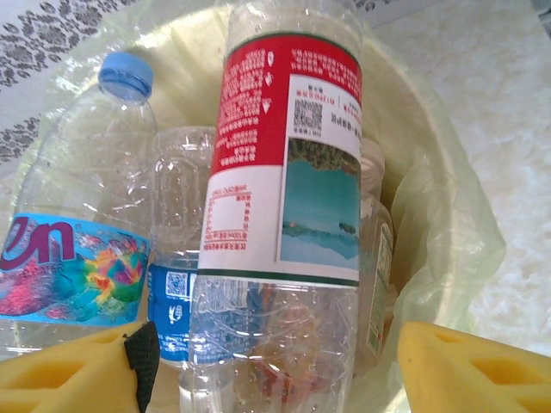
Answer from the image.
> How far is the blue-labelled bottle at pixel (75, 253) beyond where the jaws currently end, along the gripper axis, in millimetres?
62 millimetres.
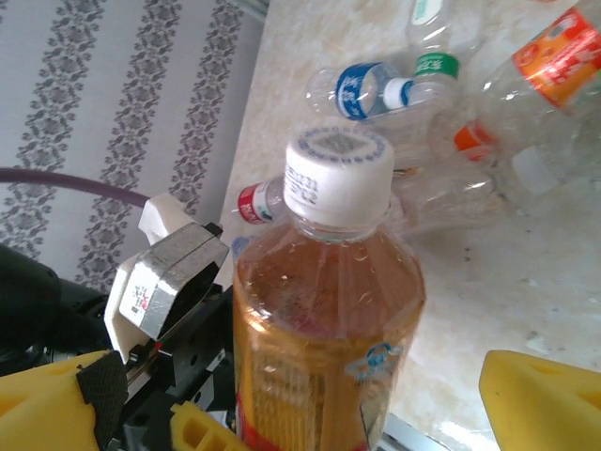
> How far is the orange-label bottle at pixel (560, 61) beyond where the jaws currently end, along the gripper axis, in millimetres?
185 millimetres.
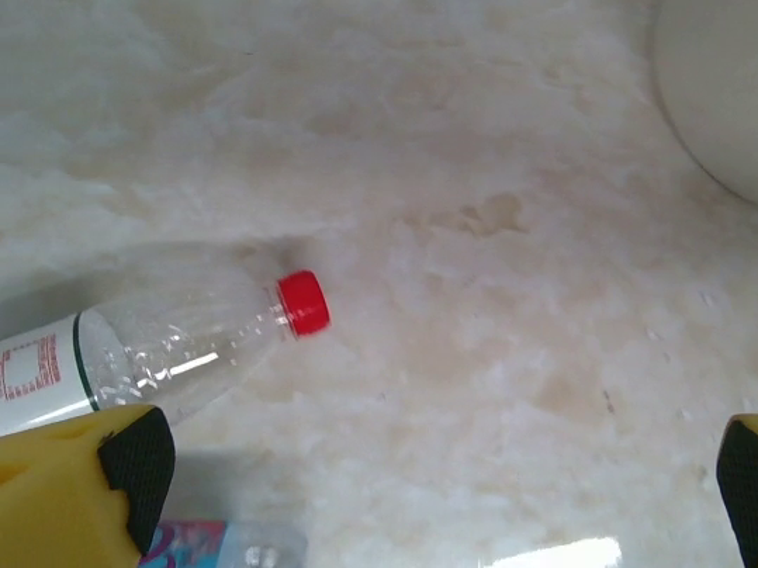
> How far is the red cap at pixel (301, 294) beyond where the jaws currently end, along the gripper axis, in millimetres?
156 millimetres.
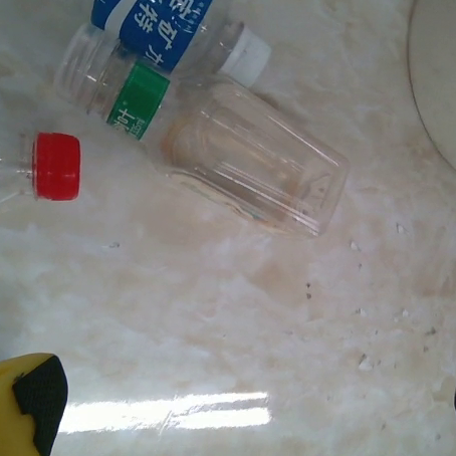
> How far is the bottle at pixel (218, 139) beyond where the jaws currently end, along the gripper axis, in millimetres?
191 millimetres.
